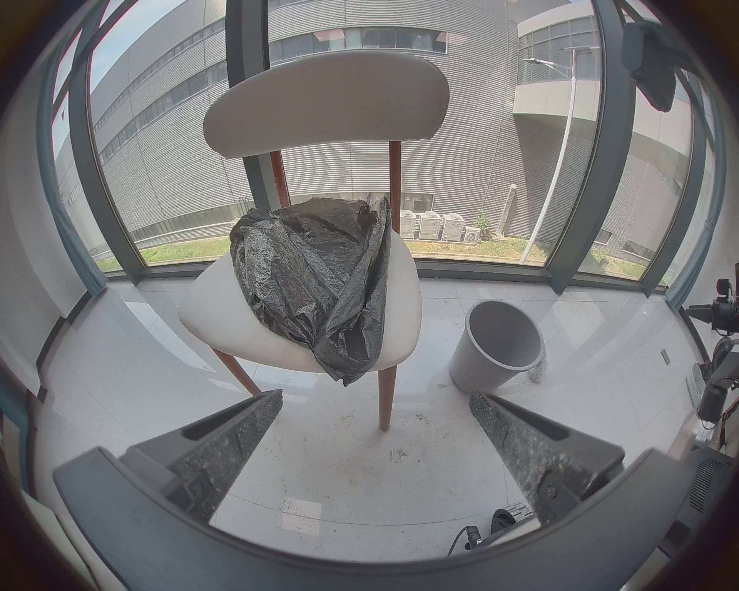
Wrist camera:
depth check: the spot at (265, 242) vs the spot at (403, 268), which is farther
The spot at (403, 268)
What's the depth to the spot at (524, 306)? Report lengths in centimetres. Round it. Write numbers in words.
Eighty-three centimetres
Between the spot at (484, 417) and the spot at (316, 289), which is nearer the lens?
The spot at (484, 417)
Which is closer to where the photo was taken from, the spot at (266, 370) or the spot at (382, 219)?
The spot at (382, 219)
